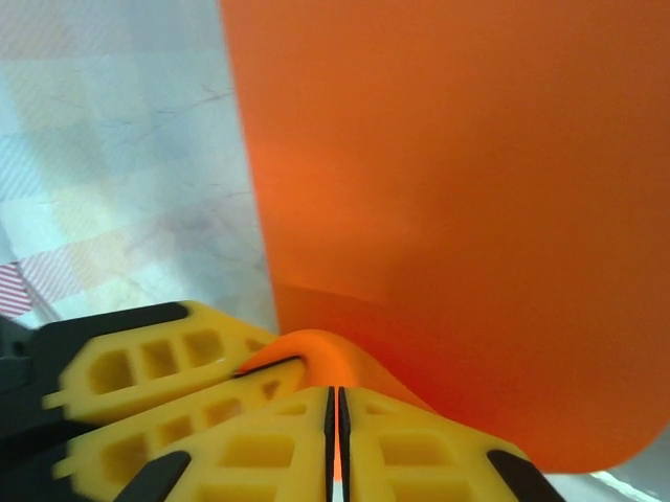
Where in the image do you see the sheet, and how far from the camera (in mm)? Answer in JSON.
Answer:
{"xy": [471, 208], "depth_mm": 74}

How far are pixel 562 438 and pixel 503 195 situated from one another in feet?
0.158

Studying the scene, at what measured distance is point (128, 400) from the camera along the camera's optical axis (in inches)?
3.94

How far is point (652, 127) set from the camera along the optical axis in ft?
0.173

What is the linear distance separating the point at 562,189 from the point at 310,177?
0.183 feet

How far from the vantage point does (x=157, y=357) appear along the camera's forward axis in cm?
11.3

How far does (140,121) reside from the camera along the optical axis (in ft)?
0.501

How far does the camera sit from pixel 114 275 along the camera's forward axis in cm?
25.1

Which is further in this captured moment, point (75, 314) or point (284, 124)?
point (75, 314)

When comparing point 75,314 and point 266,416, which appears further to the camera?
point 75,314

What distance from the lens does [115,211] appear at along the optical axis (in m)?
0.209

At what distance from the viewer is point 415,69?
0.072 m

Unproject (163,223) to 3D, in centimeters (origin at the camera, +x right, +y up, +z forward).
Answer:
(-7.0, 1.2, 17.3)

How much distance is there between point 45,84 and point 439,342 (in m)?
0.234

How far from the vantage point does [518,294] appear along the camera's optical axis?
74 millimetres

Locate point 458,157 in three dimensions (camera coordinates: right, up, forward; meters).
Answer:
(0.023, 0.017, 0.072)

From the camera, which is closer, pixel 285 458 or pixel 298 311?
pixel 285 458
